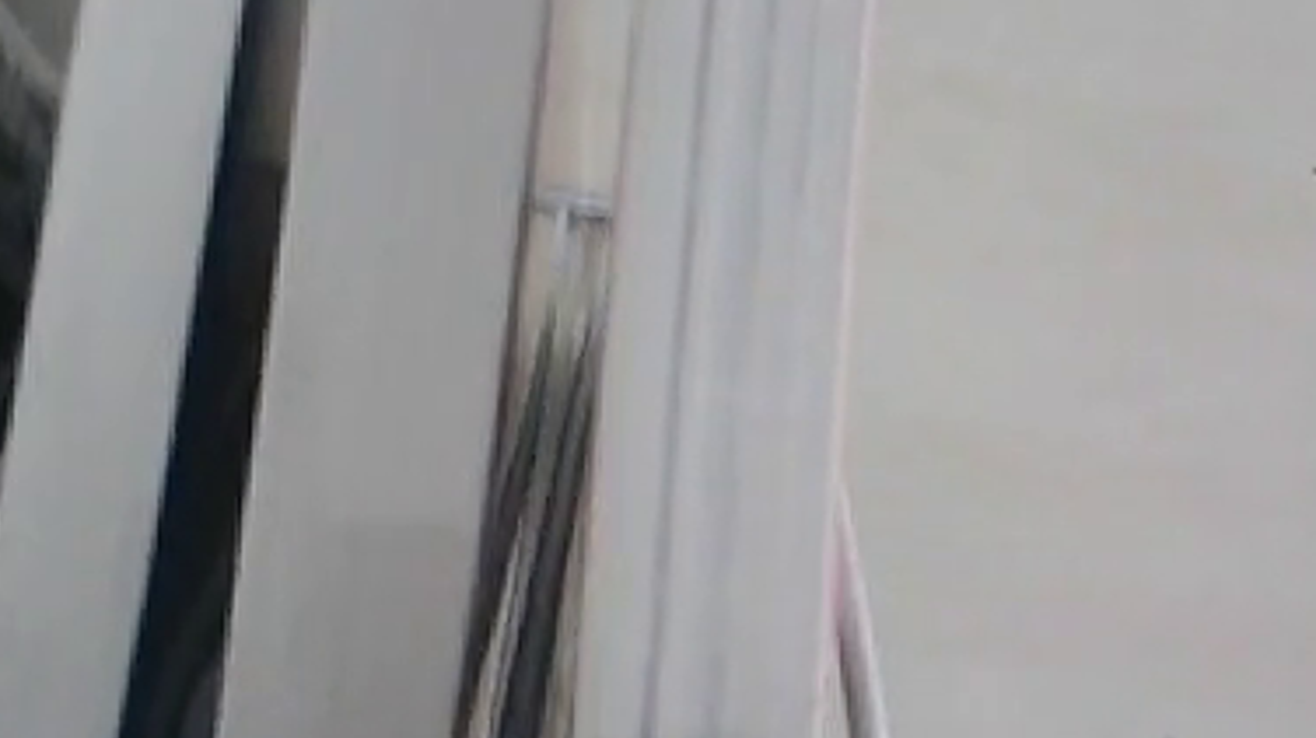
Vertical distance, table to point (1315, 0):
0.0 cm
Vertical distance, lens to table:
34.1 cm
